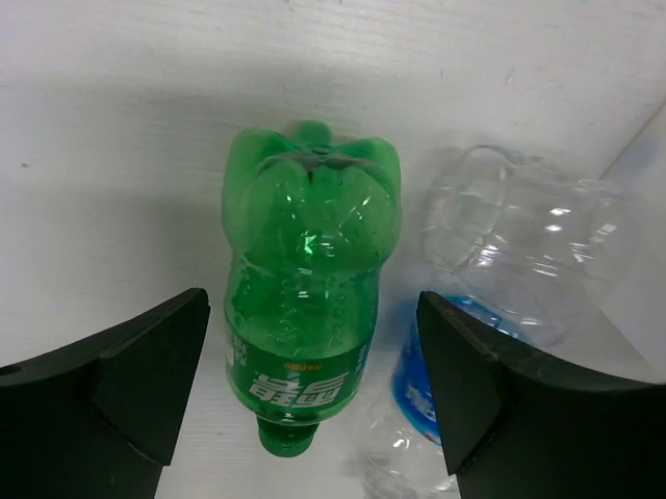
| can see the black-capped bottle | N. |
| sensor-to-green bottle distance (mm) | 128 |
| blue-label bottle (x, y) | x=418, y=388 |
